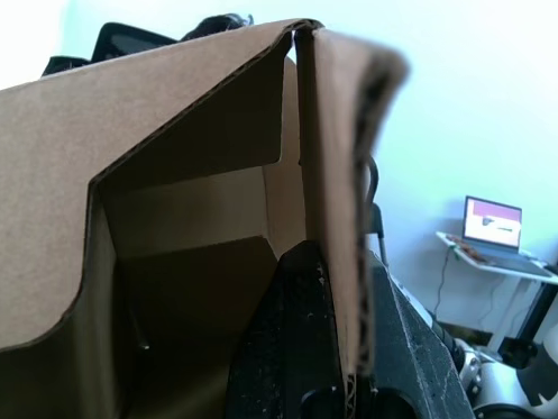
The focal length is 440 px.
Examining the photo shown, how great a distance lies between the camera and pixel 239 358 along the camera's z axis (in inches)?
2.53

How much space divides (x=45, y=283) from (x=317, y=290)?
0.039m

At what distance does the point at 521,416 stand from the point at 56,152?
0.385 m

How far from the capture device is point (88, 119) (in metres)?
0.061

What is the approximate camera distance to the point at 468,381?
361 millimetres

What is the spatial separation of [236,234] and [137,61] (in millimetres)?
105

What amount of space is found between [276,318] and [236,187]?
0.097 meters

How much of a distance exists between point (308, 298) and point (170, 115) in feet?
0.113

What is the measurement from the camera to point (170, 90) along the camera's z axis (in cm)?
6.1

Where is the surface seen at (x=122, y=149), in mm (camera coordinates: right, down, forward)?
(-21, -8, 59)

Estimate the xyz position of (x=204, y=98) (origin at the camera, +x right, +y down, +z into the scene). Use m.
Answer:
(-0.010, -0.015, 0.060)

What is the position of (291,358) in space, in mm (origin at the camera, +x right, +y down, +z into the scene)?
(2, 21, 62)

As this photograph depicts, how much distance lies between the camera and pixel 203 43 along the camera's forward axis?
6.6 cm

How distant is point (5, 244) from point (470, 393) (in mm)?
387

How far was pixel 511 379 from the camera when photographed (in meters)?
0.354

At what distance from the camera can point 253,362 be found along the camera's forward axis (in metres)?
0.063

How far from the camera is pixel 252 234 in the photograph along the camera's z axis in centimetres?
16.9

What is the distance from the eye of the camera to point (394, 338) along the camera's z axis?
6.3 centimetres
